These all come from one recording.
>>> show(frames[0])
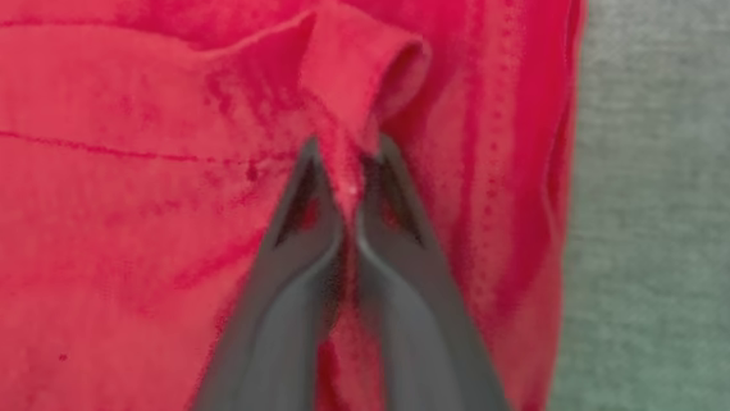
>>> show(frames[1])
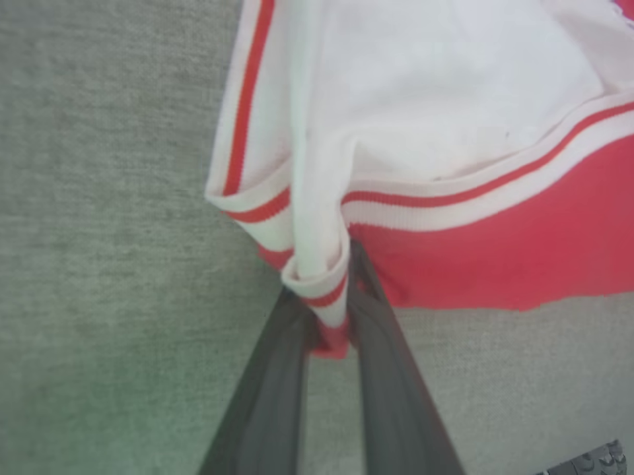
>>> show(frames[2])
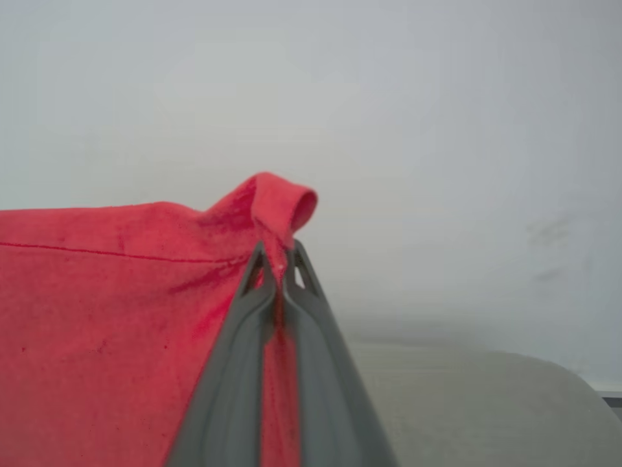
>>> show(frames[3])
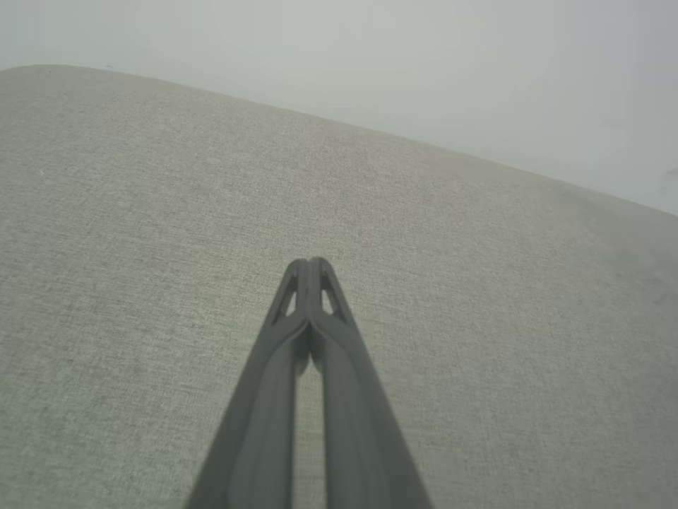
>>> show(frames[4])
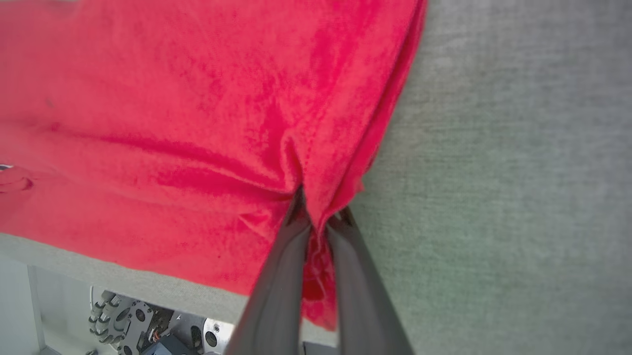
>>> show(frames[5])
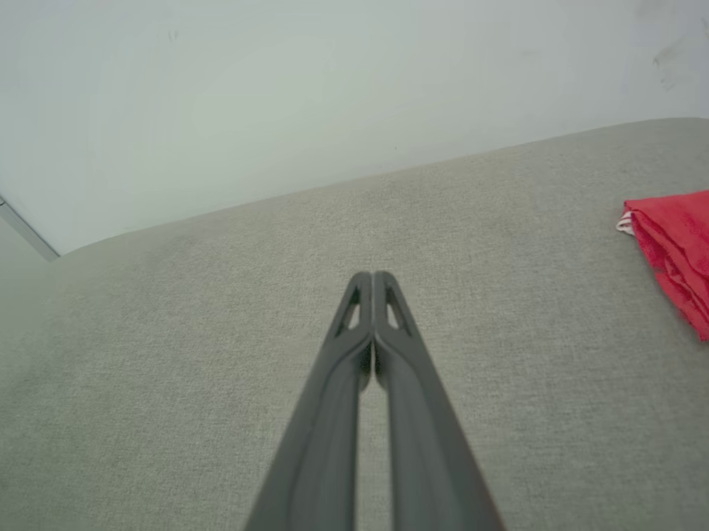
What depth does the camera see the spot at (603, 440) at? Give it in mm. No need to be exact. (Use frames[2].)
about 365mm

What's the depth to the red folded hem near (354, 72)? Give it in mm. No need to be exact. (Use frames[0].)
about 90mm

